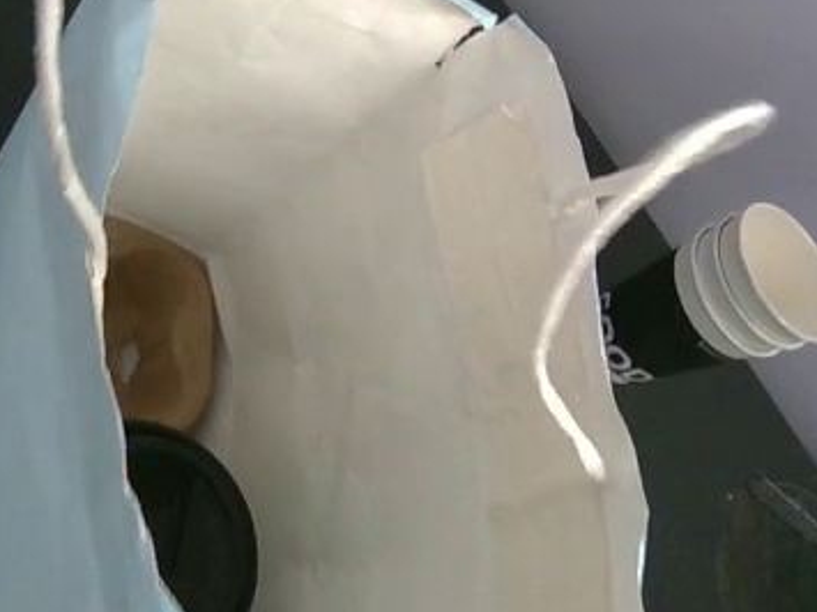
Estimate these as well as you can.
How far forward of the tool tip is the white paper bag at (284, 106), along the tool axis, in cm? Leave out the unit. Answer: 24.1
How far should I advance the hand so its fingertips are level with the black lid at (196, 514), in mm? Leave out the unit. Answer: 177
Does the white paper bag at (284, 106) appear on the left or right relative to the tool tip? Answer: left
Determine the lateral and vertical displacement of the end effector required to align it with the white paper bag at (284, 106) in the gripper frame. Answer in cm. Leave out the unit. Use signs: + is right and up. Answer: (-1.3, -3.5)
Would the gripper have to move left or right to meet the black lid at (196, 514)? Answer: left
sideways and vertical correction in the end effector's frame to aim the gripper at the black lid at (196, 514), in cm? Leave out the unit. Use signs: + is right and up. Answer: (-4.4, -16.9)
